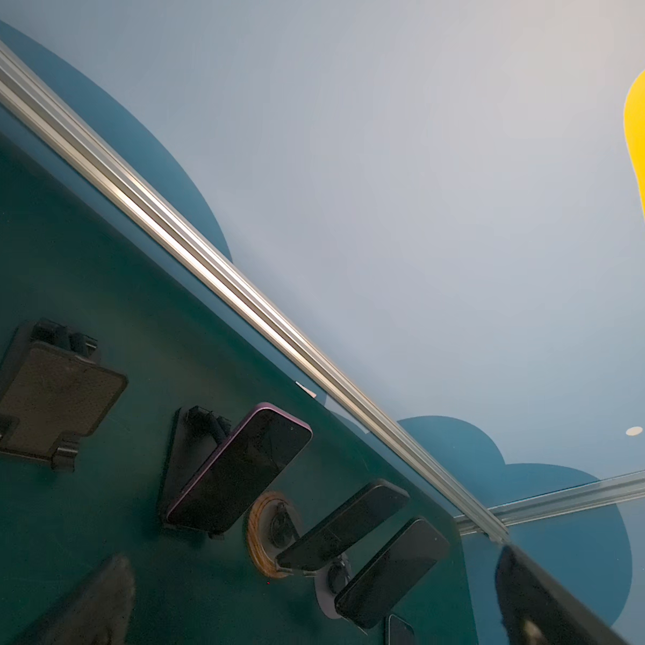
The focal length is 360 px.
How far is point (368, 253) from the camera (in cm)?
45.5
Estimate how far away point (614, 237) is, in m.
0.415
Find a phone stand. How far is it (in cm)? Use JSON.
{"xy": [201, 428], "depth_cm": 41.8}
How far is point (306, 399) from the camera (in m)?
0.613
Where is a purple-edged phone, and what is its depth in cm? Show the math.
Position in the image: (269, 437)
Edges: (187, 527), (290, 415)
Span in the image = sqrt((290 - 187)**2 + (527 - 415)**2) = 152 px
Real span ~ 14.6 cm
Depth = focal length * real span / span in the image = 360 * 14.6 / 152 = 34.6 cm
